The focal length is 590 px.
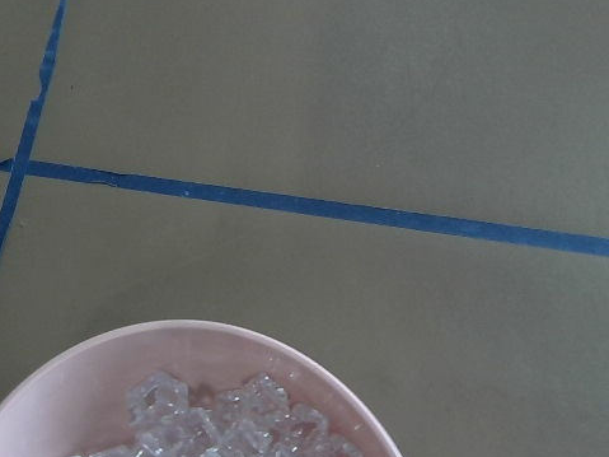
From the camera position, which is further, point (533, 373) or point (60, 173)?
point (60, 173)

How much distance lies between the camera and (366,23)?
0.373 m

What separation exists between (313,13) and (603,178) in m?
0.200

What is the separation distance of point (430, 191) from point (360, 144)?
0.050 metres

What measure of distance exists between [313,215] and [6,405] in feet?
0.613

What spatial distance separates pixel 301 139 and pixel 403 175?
0.065 metres

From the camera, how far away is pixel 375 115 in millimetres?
358

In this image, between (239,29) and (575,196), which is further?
(239,29)

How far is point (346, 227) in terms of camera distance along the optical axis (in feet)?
1.130

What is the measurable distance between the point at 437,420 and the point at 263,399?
0.320ft

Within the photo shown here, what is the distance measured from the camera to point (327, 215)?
34.7 centimetres

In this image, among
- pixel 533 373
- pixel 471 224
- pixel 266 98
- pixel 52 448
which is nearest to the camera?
pixel 52 448

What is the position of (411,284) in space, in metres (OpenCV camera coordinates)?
(0.060, 0.032, 0.333)

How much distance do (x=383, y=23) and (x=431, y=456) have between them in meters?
0.256

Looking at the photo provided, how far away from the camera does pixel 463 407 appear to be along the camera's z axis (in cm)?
31.6

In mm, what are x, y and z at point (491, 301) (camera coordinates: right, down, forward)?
(103, 40, 328)

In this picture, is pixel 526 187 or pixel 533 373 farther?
pixel 526 187

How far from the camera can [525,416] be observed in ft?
1.026

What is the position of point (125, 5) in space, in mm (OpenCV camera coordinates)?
(-120, -149, 392)

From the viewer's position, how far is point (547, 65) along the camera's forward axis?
0.355 meters

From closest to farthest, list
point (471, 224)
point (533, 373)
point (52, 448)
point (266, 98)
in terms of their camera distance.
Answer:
1. point (52, 448)
2. point (533, 373)
3. point (471, 224)
4. point (266, 98)

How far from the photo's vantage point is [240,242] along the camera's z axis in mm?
348

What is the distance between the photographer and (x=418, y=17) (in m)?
0.370
